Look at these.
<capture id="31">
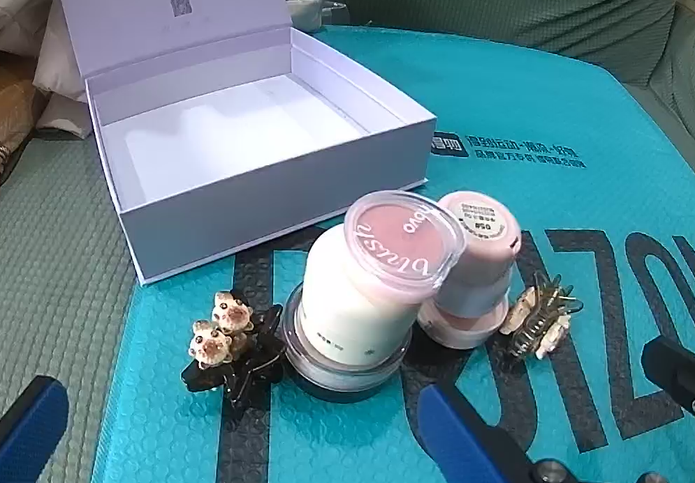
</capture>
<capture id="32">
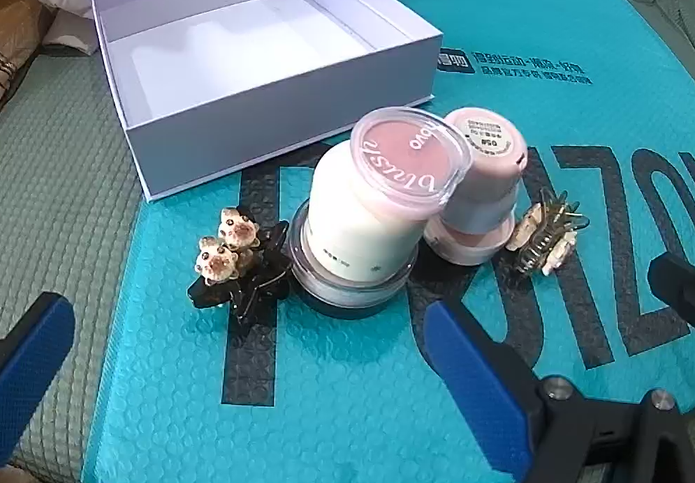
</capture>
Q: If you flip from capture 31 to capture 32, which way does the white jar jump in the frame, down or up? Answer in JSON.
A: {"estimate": "up"}
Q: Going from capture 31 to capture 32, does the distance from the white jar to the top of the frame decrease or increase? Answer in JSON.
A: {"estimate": "decrease"}
